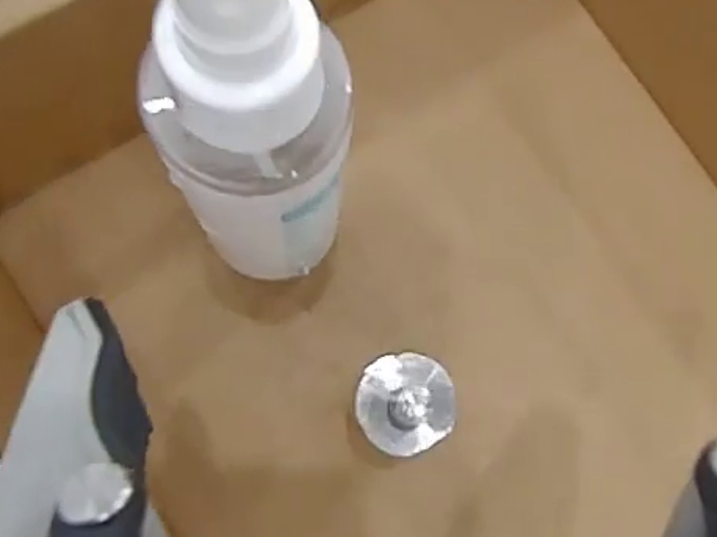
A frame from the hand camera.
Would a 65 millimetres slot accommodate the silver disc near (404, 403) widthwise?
yep
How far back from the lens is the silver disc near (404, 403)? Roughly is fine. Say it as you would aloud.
two hundred eighteen millimetres
